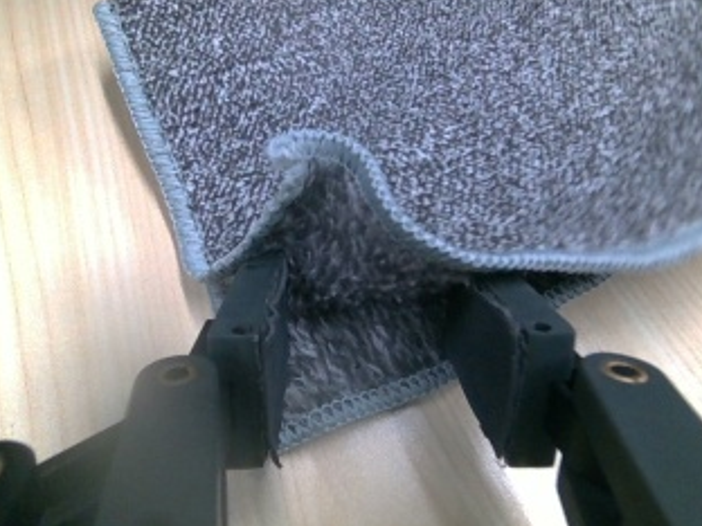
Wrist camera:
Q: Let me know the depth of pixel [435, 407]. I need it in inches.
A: Roughly 4.1 in.
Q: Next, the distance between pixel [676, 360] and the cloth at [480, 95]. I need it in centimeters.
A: Roughly 7.6 cm.
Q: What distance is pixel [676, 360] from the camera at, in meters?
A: Roughly 0.111 m.
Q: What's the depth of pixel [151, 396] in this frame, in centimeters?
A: Roughly 6.1 cm.
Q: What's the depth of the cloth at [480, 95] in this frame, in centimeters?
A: Roughly 12.5 cm.
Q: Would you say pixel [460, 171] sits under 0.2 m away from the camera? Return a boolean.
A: True
